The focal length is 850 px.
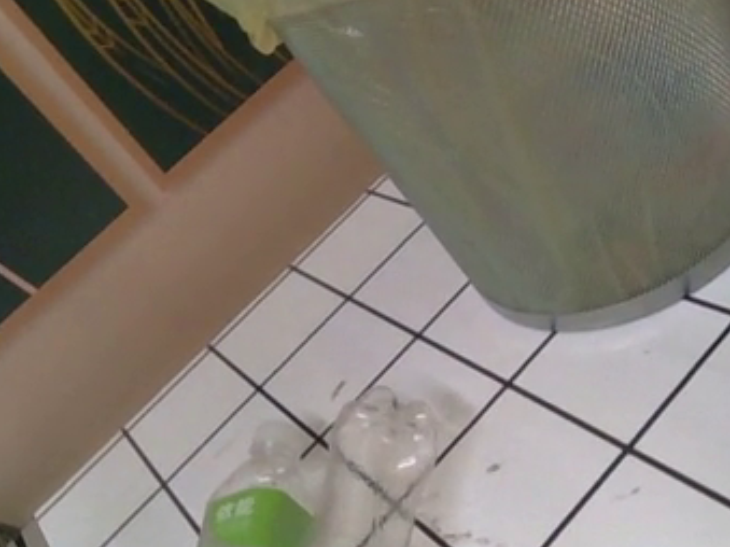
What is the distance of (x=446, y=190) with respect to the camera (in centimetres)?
46.7

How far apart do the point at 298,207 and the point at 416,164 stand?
39.1 centimetres

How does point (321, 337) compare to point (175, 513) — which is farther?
point (321, 337)

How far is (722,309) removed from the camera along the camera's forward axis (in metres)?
0.465

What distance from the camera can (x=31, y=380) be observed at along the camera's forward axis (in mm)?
752

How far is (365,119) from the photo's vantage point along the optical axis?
45.9 cm

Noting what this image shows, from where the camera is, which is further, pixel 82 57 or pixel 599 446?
pixel 82 57

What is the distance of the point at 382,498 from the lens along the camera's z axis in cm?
50.0

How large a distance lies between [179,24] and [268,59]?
8.5 cm

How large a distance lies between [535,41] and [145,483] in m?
0.448

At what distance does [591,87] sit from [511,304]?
0.552 ft

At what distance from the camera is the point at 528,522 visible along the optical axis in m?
0.434

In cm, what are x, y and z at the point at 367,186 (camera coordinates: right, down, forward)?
(0.3, -7.9, 79.8)

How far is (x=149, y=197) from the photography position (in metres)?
0.773

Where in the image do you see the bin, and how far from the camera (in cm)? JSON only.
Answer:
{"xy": [537, 100], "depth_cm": 40.6}

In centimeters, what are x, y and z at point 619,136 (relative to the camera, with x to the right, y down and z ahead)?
(12.7, -6.8, 42.2)

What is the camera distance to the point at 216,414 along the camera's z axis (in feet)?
2.191

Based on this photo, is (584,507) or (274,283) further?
(274,283)
